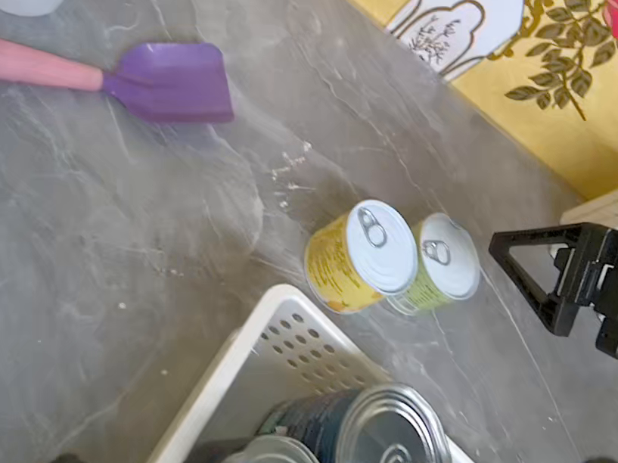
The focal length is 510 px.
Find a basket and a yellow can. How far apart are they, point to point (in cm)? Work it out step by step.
Basket: pixel (289, 355), depth ~ 36.3 cm
Yellow can: pixel (359, 260), depth ~ 39.0 cm
Difference in the image plane ~ 8.0 cm
Depth difference = 39.0 - 36.3 = 2.7 cm
Straight-line distance = sqrt(difference in the image plane**2 + depth difference**2) = sqrt(8.0**2 + 2.7**2) = 8.4 cm
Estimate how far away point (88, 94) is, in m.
0.38
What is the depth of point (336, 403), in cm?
29.0
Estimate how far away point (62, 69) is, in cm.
35.0
